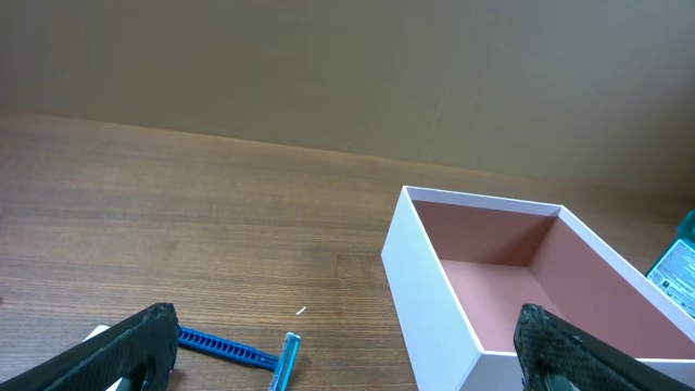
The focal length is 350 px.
The box at x=483, y=254 lies roughly 14.0 in from the fingertips.
